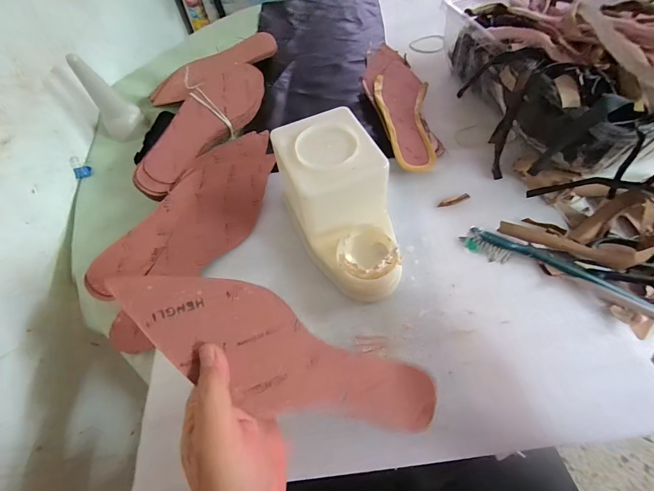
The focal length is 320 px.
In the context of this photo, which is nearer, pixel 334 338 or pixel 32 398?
pixel 334 338

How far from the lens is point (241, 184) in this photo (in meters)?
0.44

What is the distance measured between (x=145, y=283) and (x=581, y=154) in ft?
1.68

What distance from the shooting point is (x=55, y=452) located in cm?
46.0

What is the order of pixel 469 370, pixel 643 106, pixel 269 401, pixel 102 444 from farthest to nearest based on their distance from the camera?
pixel 102 444
pixel 643 106
pixel 469 370
pixel 269 401

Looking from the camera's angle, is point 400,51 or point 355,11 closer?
point 400,51

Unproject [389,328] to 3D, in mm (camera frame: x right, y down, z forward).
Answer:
(68, 90, 342)

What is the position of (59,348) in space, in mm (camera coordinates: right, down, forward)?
(-398, 153, 472)

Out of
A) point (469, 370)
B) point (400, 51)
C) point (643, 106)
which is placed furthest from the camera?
point (400, 51)

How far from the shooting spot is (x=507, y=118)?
44.4cm

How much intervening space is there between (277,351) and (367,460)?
0.14 m

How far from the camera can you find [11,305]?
0.41m

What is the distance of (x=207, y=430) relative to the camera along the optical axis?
0.647 ft

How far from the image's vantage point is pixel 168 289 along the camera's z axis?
22.6 centimetres

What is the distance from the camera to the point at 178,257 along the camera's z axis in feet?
1.32

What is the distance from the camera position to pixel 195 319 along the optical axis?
9.02 inches

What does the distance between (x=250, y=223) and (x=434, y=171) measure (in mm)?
265

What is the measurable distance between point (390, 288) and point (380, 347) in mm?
63

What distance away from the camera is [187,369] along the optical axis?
0.725ft

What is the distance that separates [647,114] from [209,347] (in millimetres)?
537

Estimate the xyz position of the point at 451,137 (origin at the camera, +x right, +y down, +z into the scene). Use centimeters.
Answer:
(19.4, -16.8, 49.3)

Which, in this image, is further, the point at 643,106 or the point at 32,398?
the point at 32,398

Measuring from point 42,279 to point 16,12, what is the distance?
1.263ft
